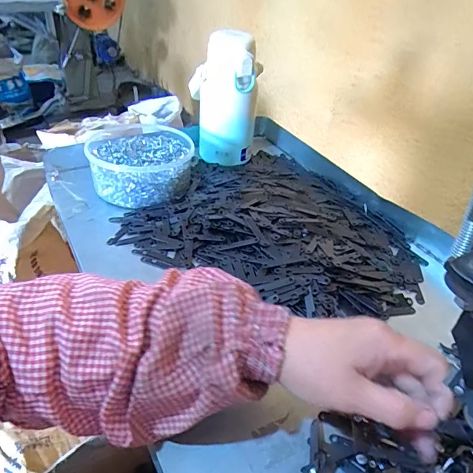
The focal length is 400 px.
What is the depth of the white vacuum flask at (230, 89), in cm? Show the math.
Edges: (232, 29), (213, 163)
Real span ≈ 21.7 cm
Span in the image = √((232 - 213)² + (163 - 29)²) = 135 px
Distance from the camera = focal length × real span / span in the image = 400 × 21.7 / 135 = 64.3 cm
